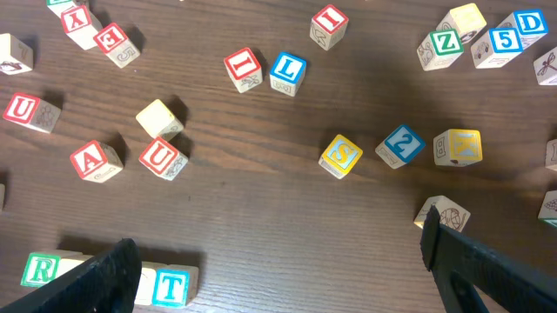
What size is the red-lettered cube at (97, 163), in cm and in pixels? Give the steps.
Actual size ≈ 4.1 cm
Opposite edges: (85, 144), (107, 179)
Size in the image = √((107 − 85)² + (179 − 144)²) = 41 px
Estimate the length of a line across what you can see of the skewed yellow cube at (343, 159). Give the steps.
Actual size ≈ 2.9 cm
Opposite edges: (328, 147), (353, 167)
Size in the image = √((353 − 328)² + (167 − 147)²) = 32 px
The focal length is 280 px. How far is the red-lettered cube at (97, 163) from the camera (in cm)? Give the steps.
Depth = focal length × actual size / size in the image = 280 × 4.1 / 41 = 28.0 cm
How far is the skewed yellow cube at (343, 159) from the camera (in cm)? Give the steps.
Depth = focal length × actual size / size in the image = 280 × 2.9 / 32 = 25.4 cm
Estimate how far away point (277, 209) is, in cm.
28.9
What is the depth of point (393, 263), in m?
0.274
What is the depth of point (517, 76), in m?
0.317
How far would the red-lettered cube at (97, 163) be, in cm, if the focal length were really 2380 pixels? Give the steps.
Depth = focal length × actual size / size in the image = 2380 × 4.1 / 41 = 238.0 cm
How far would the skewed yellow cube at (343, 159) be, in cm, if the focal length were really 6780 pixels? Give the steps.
Depth = focal length × actual size / size in the image = 6780 × 2.9 / 32 = 614.4 cm
